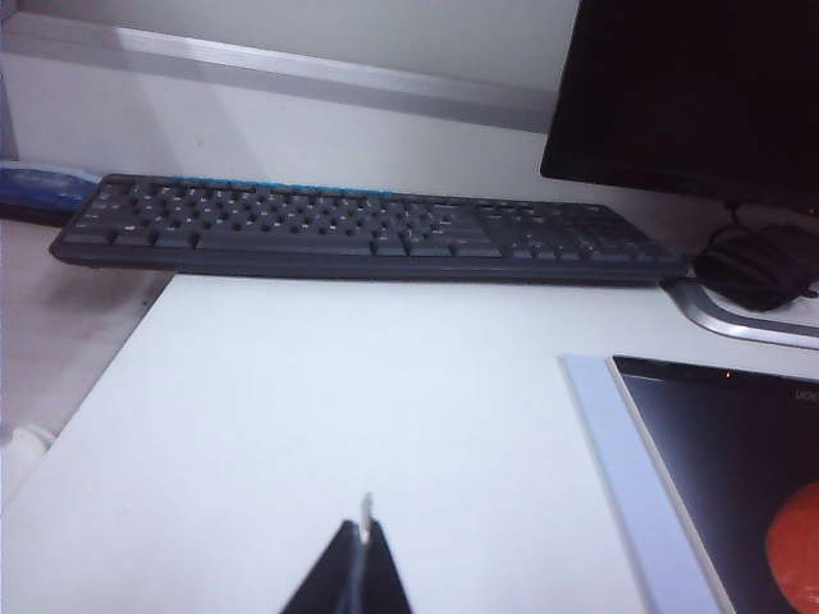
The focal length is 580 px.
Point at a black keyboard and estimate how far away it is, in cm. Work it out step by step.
Position in the image: (358, 230)
Endpoints: (73, 218), (673, 256)
Size in pixels = √((673 - 73)² + (256 - 218)²) = 601 px
Actual size ≈ 42.6 cm
Distance = focal length × actual size / size in pixels = 580 × 42.6 / 601 = 41.1 cm
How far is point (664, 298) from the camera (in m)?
0.443
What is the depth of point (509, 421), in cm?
28.9
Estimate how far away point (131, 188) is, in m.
0.421
